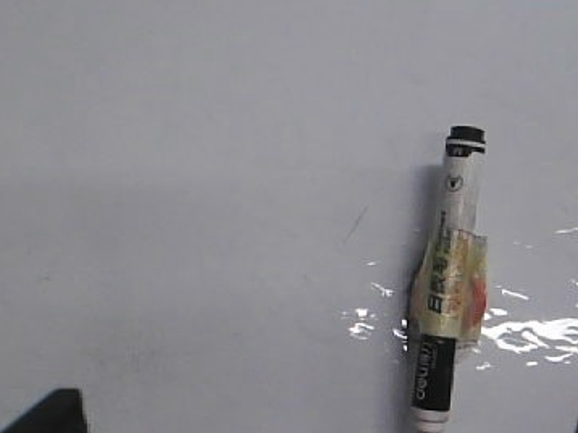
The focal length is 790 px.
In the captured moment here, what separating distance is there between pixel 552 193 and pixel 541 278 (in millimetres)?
35

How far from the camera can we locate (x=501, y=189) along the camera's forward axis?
31.9 cm

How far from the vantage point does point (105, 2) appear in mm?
329

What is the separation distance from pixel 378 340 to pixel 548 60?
0.134m

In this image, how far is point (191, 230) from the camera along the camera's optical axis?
1.058ft

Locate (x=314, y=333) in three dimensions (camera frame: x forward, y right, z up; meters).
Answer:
(0.318, 0.010, -0.047)

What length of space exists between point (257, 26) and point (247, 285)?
0.345 feet

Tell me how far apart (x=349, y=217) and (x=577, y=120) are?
10.1 cm

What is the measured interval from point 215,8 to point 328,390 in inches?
6.33

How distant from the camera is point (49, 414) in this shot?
0.349ft

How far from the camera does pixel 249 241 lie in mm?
321

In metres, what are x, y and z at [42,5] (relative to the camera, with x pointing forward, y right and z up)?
(0.330, -0.099, 0.085)

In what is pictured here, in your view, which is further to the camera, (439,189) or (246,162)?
(246,162)

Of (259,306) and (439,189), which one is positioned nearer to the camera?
(439,189)

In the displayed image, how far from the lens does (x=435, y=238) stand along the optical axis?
0.296 m

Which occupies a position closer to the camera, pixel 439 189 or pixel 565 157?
pixel 439 189

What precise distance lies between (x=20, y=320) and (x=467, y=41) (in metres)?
0.211

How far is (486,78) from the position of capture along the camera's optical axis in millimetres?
323

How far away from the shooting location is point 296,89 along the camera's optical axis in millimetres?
325

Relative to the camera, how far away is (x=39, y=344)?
321 millimetres

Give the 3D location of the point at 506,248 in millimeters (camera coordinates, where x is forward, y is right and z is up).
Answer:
(318, 88, -13)
